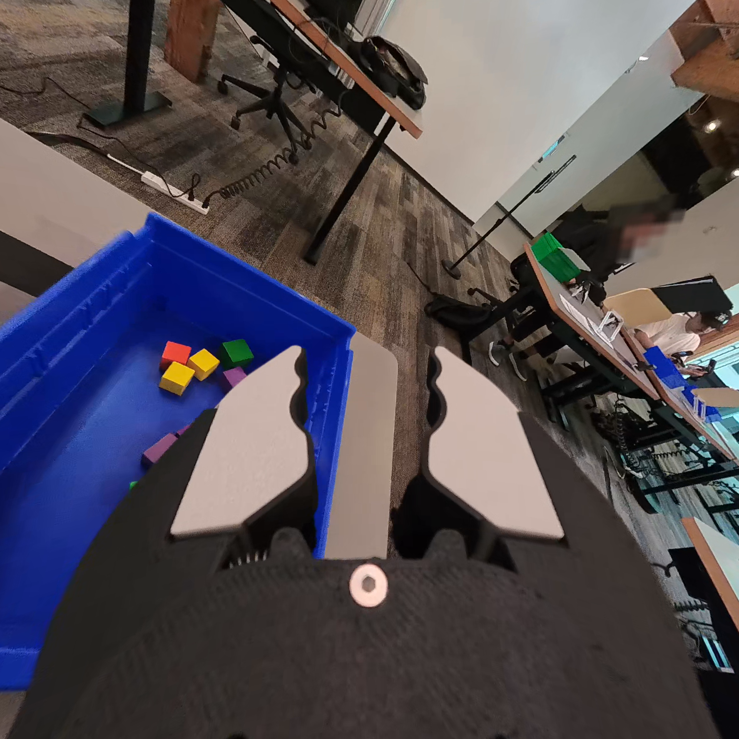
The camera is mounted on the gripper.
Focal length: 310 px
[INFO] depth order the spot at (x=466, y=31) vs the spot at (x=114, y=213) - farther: the spot at (x=466, y=31)
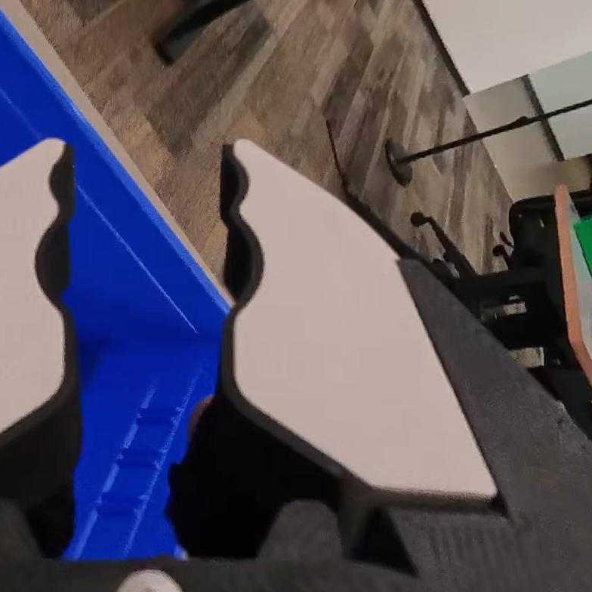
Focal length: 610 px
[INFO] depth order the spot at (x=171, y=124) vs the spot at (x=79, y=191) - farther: the spot at (x=171, y=124)
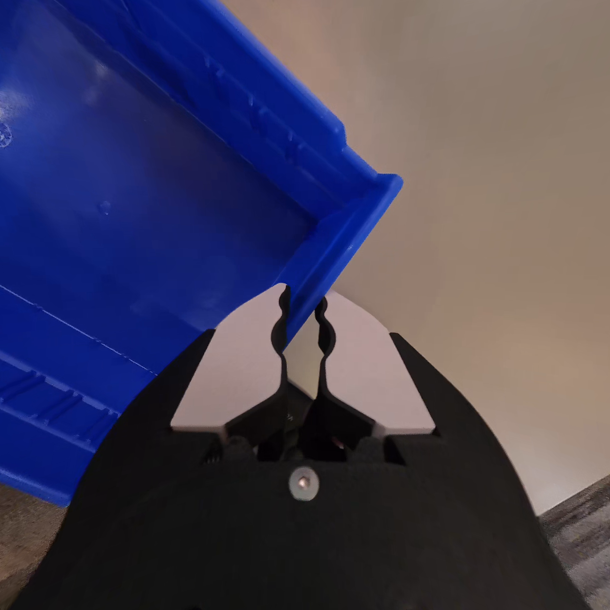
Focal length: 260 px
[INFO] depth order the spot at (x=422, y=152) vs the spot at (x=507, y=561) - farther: the spot at (x=422, y=152)
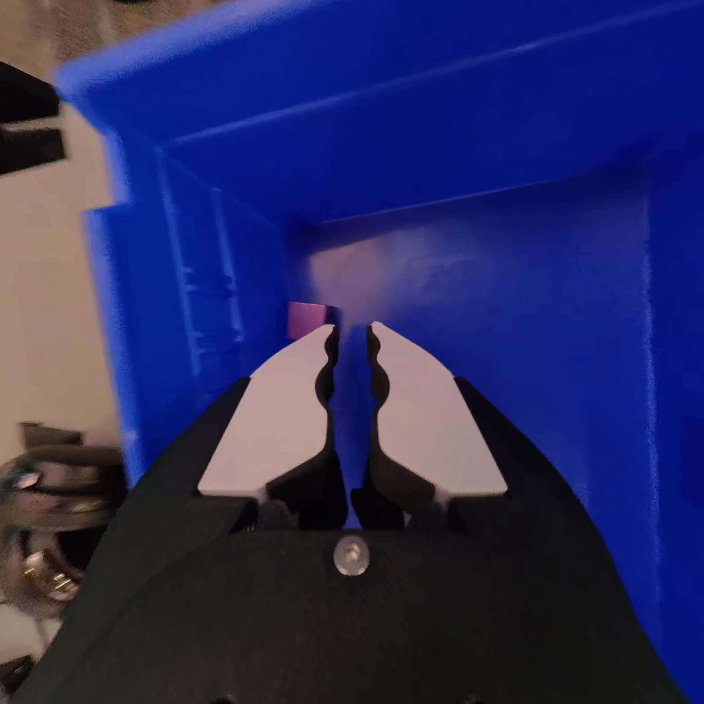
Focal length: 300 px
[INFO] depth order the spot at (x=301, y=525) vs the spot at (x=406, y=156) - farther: the spot at (x=301, y=525)
